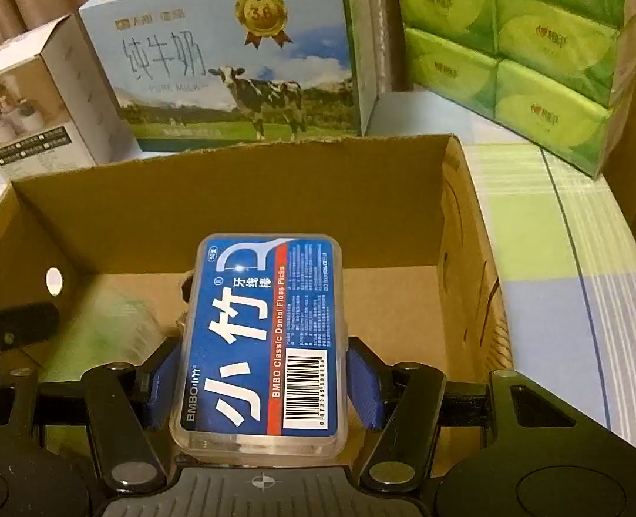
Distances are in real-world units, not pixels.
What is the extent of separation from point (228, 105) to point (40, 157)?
23.3 centimetres

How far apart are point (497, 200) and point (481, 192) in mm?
17

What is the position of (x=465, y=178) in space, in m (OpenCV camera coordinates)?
(0.078, -0.041, 0.221)

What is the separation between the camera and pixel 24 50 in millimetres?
348

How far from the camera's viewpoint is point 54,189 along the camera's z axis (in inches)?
11.35

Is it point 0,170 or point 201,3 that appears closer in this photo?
point 201,3

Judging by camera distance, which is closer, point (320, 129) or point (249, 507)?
point (249, 507)

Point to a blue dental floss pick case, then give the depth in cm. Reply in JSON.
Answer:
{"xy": [263, 339], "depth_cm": 12.5}

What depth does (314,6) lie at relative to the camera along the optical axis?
310 mm

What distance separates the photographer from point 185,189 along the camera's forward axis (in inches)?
11.30

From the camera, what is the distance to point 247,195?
289 mm

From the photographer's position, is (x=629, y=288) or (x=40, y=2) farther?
(x=40, y=2)

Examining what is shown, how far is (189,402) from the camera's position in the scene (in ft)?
0.369

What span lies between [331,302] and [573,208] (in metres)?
0.335

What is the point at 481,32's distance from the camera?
0.377m

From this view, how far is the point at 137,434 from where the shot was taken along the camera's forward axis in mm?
66

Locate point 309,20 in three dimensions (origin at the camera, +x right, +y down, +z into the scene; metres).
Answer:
(-0.002, -0.192, 0.321)

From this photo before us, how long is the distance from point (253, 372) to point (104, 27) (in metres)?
0.404
